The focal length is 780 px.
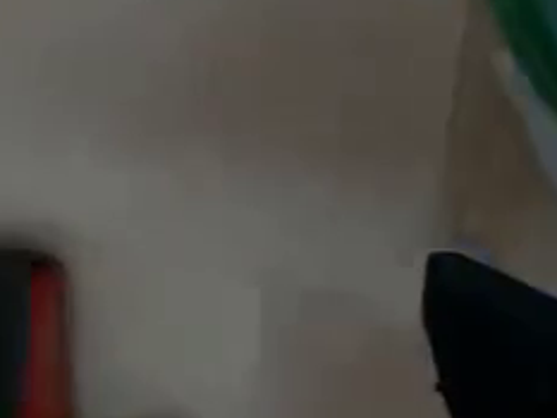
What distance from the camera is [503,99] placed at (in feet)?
0.708

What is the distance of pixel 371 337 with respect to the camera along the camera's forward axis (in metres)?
0.232

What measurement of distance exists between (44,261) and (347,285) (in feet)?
0.288

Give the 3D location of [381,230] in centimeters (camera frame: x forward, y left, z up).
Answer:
(22.4, -2.7, -0.6)

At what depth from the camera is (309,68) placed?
213 millimetres

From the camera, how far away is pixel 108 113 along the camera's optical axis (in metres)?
0.215

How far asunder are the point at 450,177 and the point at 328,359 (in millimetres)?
62

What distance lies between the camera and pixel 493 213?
0.223 m

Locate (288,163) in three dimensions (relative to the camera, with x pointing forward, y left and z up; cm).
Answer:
(21.9, -0.2, 1.3)

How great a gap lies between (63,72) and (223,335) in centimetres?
8.9

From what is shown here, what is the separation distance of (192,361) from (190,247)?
0.115ft

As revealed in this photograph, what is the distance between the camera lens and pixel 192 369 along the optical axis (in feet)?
0.768

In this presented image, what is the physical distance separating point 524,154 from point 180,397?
0.119 metres

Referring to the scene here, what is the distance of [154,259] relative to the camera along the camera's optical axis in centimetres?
22.6

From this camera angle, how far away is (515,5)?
99mm

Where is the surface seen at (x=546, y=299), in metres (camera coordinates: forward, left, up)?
(0.093, -0.029, -0.010)

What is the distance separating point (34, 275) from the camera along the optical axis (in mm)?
218

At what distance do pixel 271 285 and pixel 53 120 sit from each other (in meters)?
0.078
